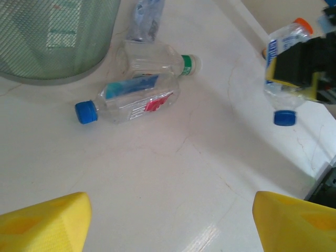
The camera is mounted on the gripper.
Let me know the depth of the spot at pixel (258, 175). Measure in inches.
Approximately 15.4 inches.
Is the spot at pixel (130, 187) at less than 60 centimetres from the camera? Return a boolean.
true
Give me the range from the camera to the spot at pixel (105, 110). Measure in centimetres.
The camera is 30.0 centimetres from the spot at pixel (105, 110).
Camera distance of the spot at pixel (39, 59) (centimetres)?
25.4 centimetres.
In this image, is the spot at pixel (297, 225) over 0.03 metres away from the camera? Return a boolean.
true
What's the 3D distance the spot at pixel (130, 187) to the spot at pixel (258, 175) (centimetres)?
approx 24.8 centimetres
